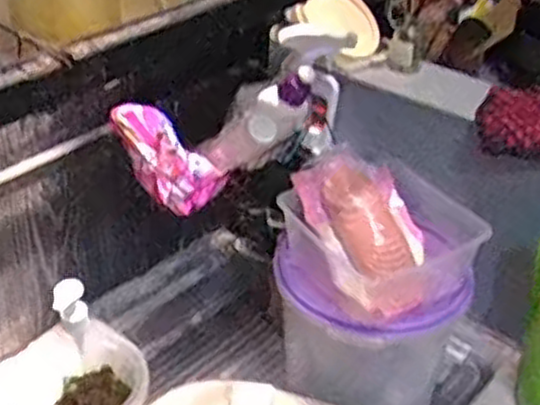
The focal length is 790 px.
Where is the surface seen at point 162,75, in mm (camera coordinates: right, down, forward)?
(-132, -156, 957)

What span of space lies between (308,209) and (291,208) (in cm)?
1.9

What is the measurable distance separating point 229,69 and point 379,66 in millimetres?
201

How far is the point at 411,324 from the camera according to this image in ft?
2.667

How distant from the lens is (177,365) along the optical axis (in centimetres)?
101.0

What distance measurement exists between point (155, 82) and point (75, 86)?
4.46 inches

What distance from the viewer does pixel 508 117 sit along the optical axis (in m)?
0.897

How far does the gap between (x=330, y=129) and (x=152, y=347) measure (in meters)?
0.370

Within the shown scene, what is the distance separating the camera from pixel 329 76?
1020 millimetres

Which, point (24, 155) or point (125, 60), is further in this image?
point (125, 60)

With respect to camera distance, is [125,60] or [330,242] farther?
[125,60]

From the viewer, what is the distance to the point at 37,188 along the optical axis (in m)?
0.902

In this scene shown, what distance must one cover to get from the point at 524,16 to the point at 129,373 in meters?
0.919

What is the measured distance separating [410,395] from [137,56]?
20.33 inches

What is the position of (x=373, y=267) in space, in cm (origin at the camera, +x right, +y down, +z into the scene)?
(10.4, 6.5, 81.5)

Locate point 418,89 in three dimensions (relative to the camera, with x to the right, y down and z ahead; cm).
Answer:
(19.1, -14.7, 102.7)

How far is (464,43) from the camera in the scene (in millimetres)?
1197

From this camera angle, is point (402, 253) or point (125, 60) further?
point (125, 60)

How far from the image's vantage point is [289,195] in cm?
87.0

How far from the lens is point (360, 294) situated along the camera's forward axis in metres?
0.808

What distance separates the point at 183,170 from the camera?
88.5 centimetres
